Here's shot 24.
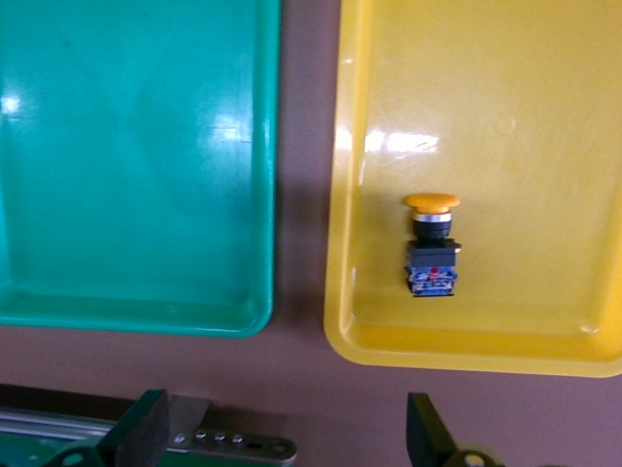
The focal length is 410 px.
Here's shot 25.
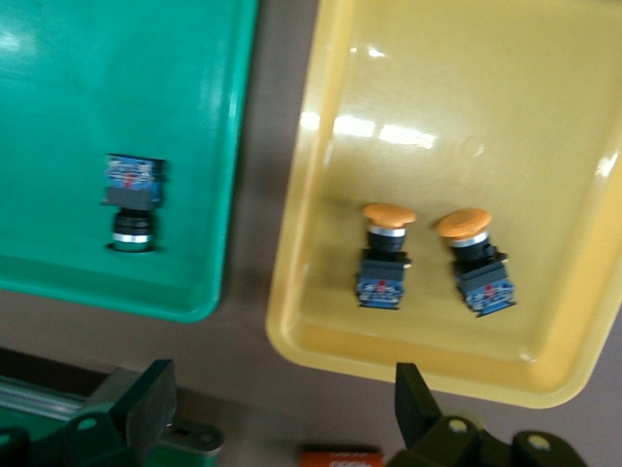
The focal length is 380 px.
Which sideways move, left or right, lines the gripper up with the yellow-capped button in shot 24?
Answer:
Right.
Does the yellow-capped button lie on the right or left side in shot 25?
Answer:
Right.
